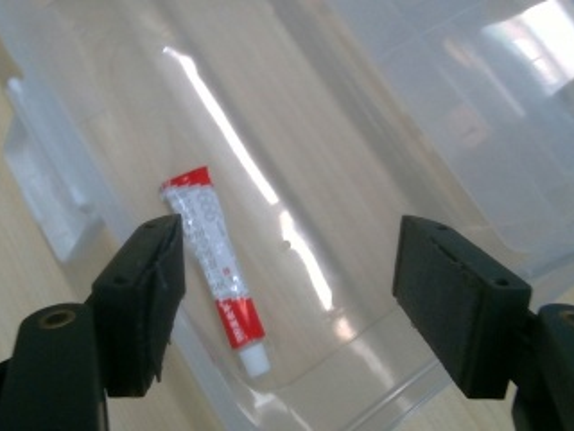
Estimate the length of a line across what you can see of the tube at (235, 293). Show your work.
Actual size ≈ 13.0 cm
Edge pixels: (181, 174), (269, 367)
Size in pixels = √((269 - 181)² + (367 - 174)²) = 212 px
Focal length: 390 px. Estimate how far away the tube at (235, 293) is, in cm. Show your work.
Distance = focal length × actual size / size in pixels = 390 × 13.0 / 212 = 23.9 cm
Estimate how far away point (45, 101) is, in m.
0.15
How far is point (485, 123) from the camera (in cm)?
28.4
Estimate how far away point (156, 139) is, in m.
0.26
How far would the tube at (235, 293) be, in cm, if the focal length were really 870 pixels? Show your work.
Distance = focal length × actual size / size in pixels = 870 × 13.0 / 212 = 53.3 cm
